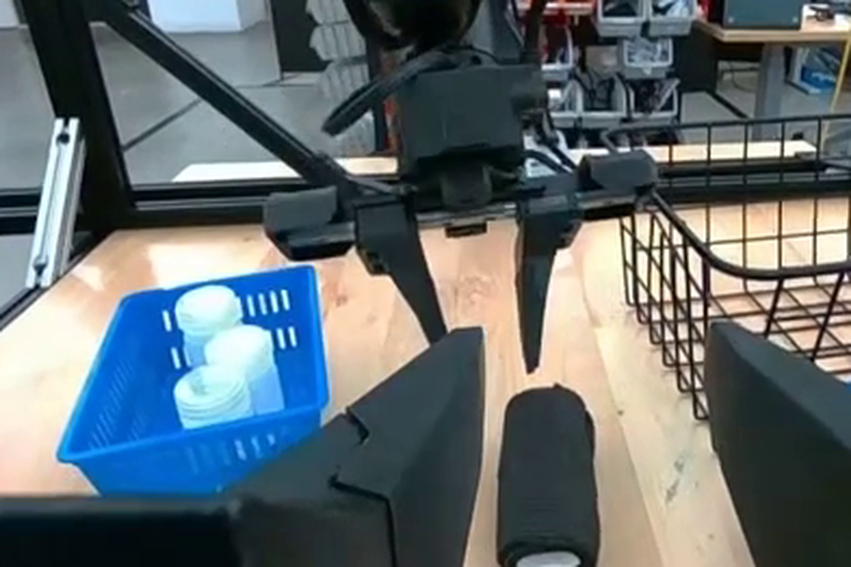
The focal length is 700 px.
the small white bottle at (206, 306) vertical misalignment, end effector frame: 123 mm down
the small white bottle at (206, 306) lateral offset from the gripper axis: 192 mm left
